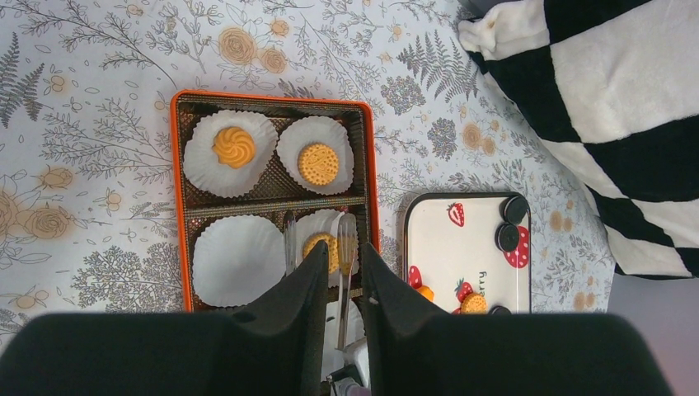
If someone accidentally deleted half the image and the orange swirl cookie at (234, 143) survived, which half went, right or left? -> right
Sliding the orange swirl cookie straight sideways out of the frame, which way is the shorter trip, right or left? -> left
